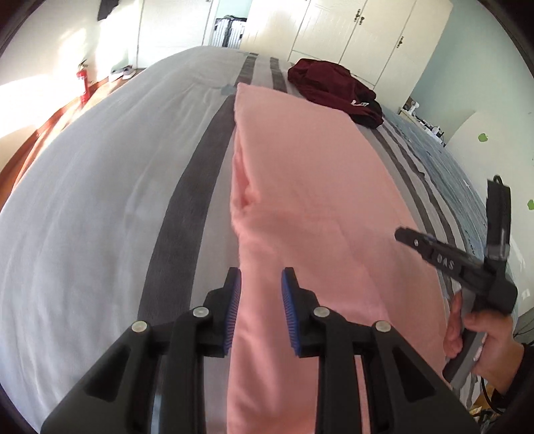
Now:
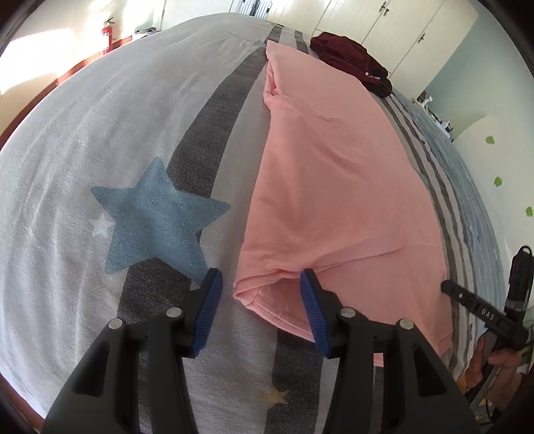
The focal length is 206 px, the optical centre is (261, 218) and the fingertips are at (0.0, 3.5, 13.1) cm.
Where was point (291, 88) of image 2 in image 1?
[265, 171]
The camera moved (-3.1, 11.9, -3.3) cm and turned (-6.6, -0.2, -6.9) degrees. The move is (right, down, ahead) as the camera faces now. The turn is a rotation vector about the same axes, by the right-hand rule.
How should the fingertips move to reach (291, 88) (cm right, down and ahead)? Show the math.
In image 1: (265, 171)
Lens distortion: too large to triangulate
Estimated depth ≈ 25.2 cm
Right of the camera ≈ 4.3 cm
Down from the camera ≈ -18.7 cm
Offset = (right, down, depth) − fingertips = (4.3, -18.7, 25.2) − (0.0, 3.5, 13.1) = (4.3, -22.2, 12.1) cm
Between the fingers? no
